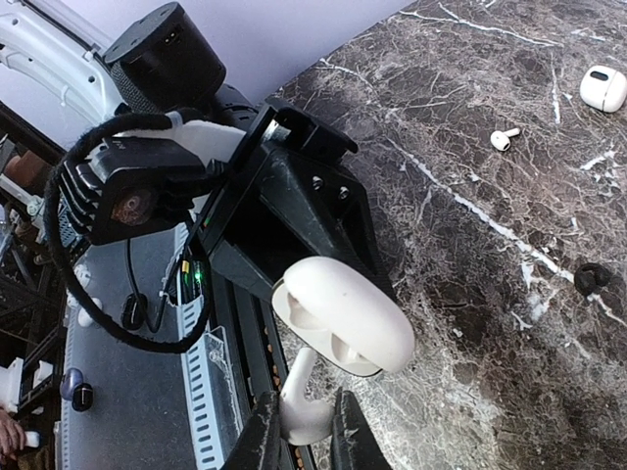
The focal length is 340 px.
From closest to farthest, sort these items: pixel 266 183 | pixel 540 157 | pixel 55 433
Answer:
pixel 266 183, pixel 540 157, pixel 55 433

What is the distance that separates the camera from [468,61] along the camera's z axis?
325 millimetres

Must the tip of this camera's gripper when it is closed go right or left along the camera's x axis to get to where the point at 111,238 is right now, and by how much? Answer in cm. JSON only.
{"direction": "left", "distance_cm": 7.2}

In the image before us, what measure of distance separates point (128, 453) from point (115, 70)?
407 mm

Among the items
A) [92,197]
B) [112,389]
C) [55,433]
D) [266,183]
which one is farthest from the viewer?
[55,433]

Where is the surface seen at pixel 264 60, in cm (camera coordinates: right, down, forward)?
(-6.8, -29.6, 51.1)

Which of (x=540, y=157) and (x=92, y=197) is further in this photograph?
(x=540, y=157)

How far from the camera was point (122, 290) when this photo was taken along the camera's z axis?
0.483 meters

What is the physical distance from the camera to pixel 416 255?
0.847ft

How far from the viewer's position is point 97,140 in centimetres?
10.0

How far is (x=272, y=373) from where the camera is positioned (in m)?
0.280

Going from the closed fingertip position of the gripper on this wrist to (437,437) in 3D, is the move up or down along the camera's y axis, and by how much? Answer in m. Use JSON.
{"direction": "down", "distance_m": 0.081}

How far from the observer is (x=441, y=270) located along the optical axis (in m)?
0.240

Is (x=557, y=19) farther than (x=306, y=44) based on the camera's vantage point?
No

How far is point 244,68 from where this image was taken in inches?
20.30

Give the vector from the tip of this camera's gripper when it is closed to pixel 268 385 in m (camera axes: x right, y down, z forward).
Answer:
(-0.031, 0.077, 0.176)

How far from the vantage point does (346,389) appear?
0.235 metres

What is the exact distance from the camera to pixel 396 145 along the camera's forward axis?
32.5cm

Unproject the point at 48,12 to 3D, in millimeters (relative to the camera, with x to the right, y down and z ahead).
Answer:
(-211, -185, 178)

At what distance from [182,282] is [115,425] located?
0.222m

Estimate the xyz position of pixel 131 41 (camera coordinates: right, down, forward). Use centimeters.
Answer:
(-9.8, -11.1, 15.2)

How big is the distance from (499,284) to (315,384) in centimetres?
15.9

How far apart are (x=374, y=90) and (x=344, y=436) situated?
40.0 cm

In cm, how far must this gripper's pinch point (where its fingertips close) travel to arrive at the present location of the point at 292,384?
1.0

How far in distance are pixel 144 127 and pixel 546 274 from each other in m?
0.253

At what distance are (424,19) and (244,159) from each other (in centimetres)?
43.9
